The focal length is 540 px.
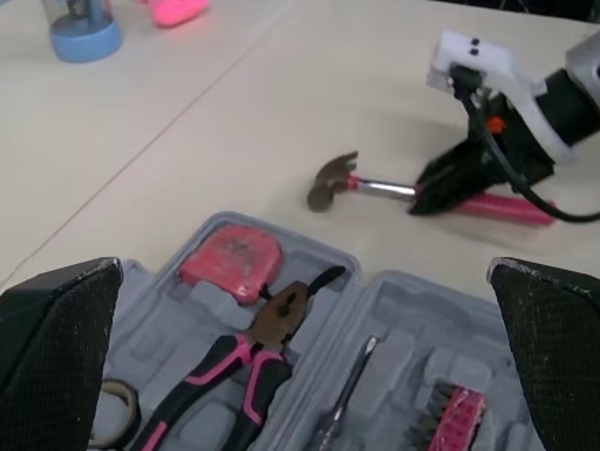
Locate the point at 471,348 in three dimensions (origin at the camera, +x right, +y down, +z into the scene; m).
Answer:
(0.104, 0.075, 0.335)

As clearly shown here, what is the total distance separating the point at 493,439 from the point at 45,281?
276 mm

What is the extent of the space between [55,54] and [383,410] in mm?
547

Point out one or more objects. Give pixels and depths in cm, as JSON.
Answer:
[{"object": "screwdriver", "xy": [332, 420], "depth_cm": 29.9}]

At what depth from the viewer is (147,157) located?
486 millimetres

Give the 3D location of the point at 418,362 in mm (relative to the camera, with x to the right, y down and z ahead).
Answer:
(70, 81, 326)

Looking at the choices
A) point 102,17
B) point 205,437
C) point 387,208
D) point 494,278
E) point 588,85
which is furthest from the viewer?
point 102,17

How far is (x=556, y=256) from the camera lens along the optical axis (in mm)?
401

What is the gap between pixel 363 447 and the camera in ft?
0.955

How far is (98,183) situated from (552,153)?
354 millimetres

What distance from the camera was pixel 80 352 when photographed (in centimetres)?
7.7

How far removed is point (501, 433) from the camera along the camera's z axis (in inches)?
11.65

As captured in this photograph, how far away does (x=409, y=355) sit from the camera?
326 millimetres

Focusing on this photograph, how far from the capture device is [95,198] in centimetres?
44.6

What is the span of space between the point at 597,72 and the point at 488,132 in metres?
0.071

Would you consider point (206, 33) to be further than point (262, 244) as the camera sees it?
Yes

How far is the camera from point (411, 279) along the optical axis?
1.188 feet

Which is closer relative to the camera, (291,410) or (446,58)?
(291,410)
